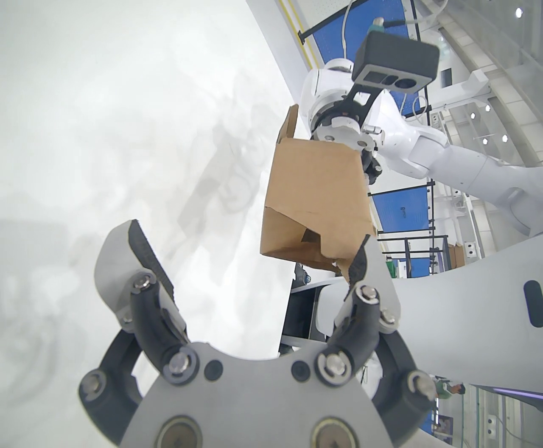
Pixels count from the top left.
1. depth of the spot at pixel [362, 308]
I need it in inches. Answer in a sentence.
Seen from the camera, the spot at pixel [362, 308] lies at a depth of 3 in.
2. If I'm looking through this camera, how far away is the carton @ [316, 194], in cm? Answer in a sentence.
In camera coordinates, the carton @ [316, 194] has a depth of 16 cm.
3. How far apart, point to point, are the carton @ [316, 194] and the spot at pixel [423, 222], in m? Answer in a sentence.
In the real scene, the carton @ [316, 194] and the spot at pixel [423, 222] are separated by 4.69 m, point to point.
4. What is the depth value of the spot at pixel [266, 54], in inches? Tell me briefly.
The spot at pixel [266, 54] sits 18 in from the camera.
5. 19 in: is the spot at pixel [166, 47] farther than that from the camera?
No.
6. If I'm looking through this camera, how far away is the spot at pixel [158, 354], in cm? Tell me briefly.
The depth of the spot at pixel [158, 354] is 6 cm.
